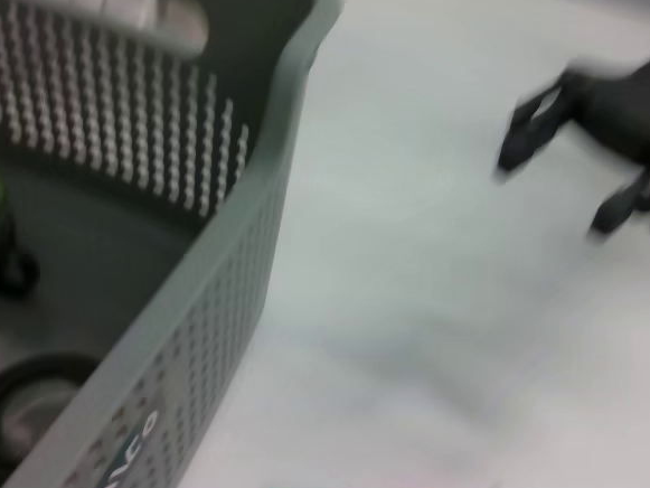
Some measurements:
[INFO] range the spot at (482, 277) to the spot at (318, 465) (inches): 6.8
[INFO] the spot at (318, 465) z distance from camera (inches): 13.2
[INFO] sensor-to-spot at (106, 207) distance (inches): 16.4
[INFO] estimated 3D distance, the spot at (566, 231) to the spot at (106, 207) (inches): 12.3
